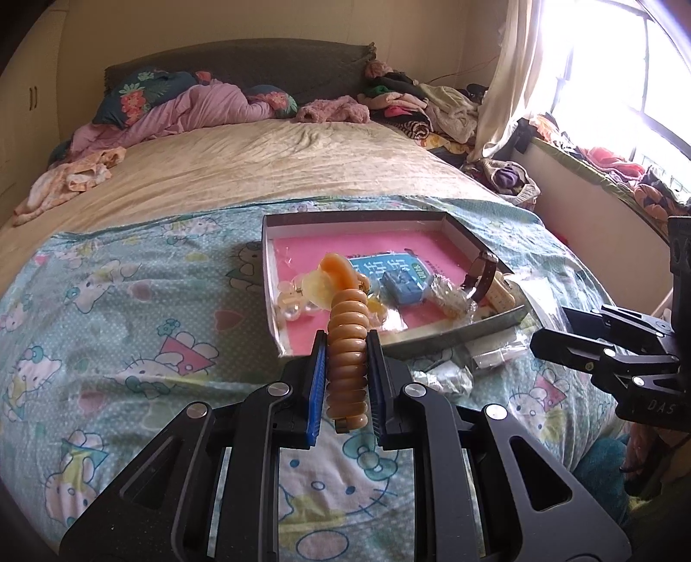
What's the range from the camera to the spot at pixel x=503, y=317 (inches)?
It's about 9.7 in away.
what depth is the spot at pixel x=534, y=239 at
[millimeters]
That's 482 mm.
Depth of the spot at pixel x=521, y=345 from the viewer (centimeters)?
The camera is 24.0 cm from the spot at pixel x=521, y=345.
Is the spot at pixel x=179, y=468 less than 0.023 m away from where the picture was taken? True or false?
false
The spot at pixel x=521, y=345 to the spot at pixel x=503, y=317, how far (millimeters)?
Approximately 41 mm.
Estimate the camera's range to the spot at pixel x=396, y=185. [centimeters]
Approximately 61.0 cm.
